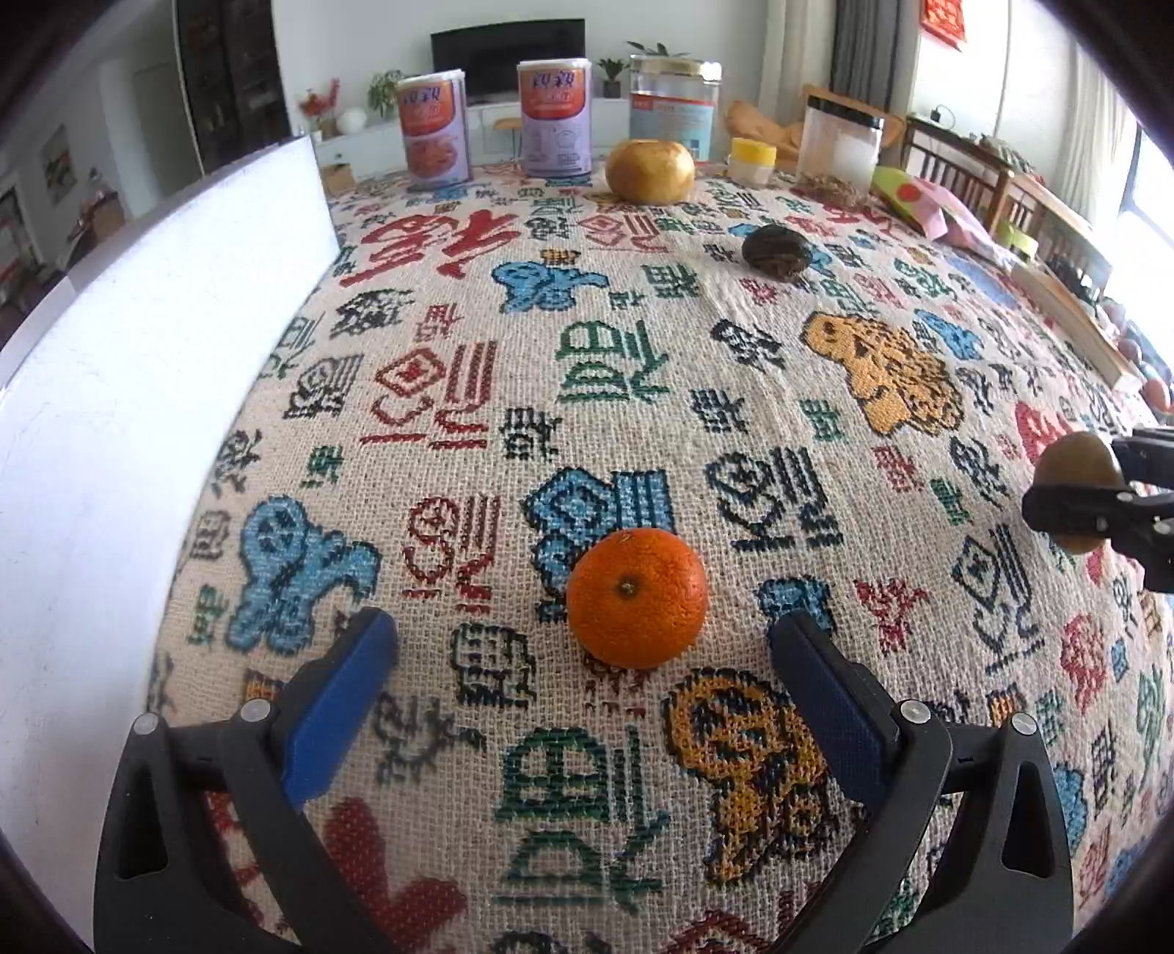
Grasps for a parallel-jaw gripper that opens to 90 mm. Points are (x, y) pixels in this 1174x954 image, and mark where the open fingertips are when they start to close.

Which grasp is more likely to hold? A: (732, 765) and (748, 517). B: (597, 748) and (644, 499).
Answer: B

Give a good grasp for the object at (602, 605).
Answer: [[527, 588], [732, 636]]

